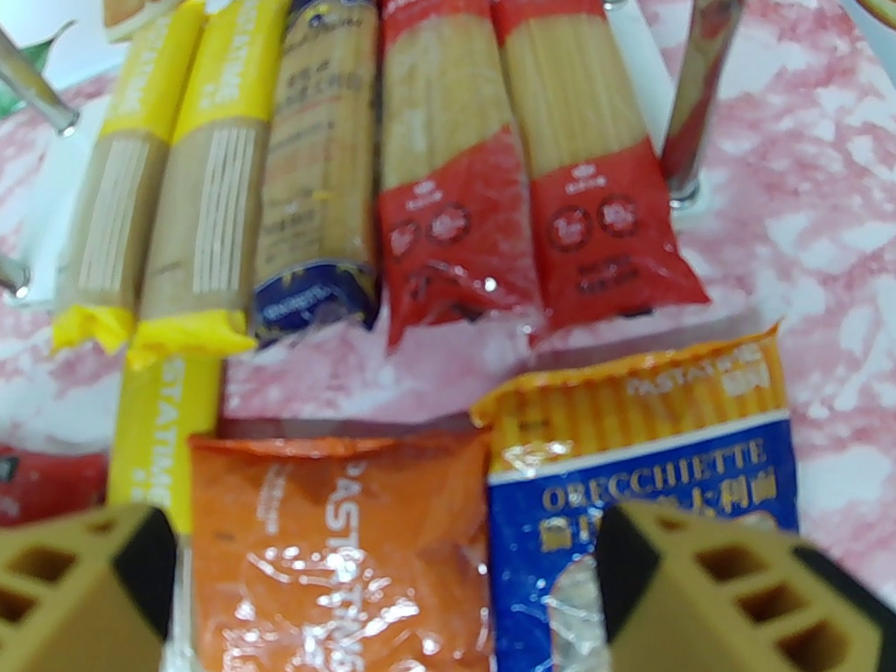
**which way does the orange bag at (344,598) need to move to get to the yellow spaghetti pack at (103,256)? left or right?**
Left.

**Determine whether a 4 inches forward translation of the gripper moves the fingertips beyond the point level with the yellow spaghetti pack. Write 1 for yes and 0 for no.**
0

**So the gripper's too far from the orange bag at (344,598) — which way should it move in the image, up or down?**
Down.

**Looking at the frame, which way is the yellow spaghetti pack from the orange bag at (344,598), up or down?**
Up.

